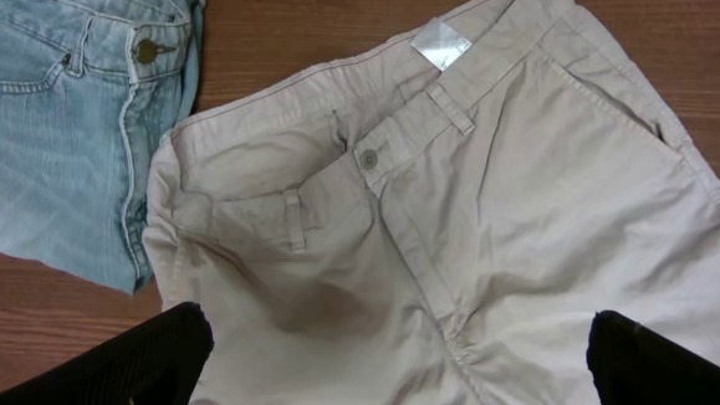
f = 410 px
What left-right shift would put the TCP in line with the white label? (Unit: cm) 3.5 to the right
how much further does the gripper need to advance to be level with the white label
(Unit: cm) Leave out the unit. 31.5
In the wrist cam, what up/down offset separates the end effector's pointing axis from the white label? (Unit: cm) 2.7 up
Left or right of the gripper: the cloth at (410, 211)? right
How much does the wrist need to advance for the fingertips to be even with the cloth at (410, 211)? (Unit: cm) Leave out the unit. 24.3
